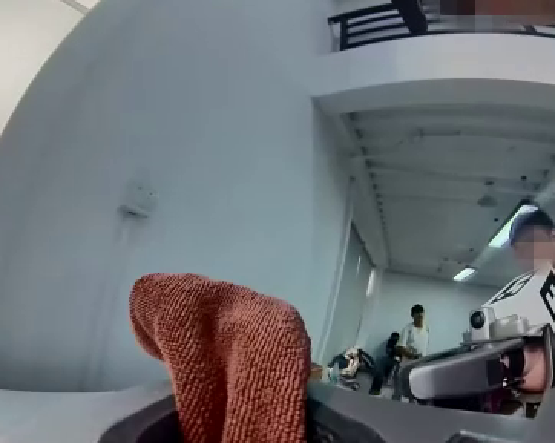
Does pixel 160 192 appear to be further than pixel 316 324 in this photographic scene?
No

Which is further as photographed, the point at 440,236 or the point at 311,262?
the point at 440,236

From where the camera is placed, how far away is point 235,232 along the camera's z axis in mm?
899

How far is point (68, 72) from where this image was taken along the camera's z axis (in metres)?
0.374

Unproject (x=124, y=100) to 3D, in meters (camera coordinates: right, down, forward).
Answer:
(-0.390, -0.344, 0.516)

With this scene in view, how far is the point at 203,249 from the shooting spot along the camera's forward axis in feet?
2.485

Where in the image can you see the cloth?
[227, 359]

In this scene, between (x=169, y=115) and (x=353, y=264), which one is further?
(x=353, y=264)

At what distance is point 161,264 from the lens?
0.617 m

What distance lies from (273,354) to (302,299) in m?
1.476

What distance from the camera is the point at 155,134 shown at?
60.3 cm

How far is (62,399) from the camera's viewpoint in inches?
10.12

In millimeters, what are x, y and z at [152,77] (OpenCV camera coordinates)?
(-347, -445, 585)

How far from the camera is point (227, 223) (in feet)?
2.829

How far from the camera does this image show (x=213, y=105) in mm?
795

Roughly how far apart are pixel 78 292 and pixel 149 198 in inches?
12.20

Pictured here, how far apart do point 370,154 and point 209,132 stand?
5.978 feet

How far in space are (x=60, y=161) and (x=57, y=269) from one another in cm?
24.8
